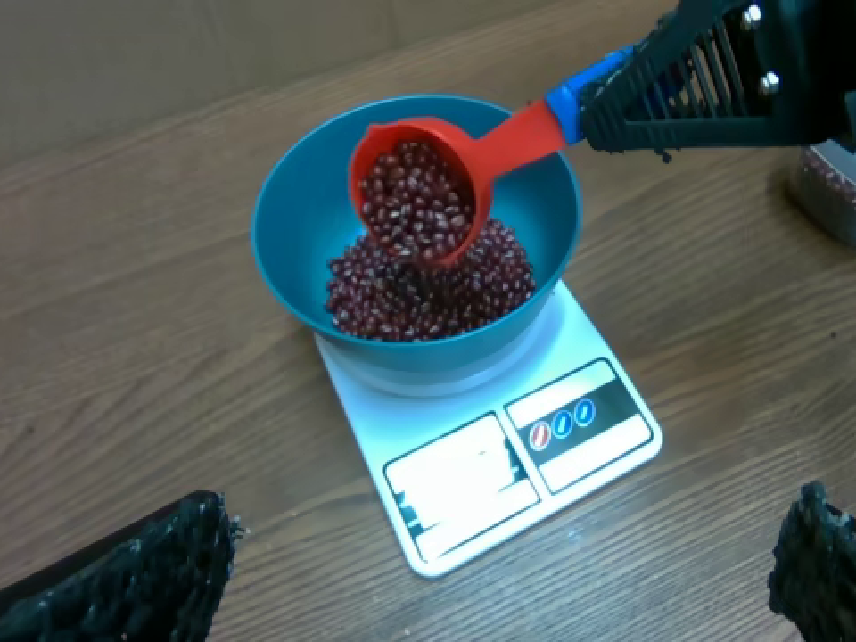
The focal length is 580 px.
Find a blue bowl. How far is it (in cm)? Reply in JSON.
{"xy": [307, 225], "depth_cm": 33.3}
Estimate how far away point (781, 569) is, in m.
0.10
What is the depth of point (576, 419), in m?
0.32
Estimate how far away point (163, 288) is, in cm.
39.7
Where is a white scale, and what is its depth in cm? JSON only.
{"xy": [498, 437], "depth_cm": 31.8}
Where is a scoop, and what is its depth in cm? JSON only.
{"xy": [537, 132], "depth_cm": 22.7}
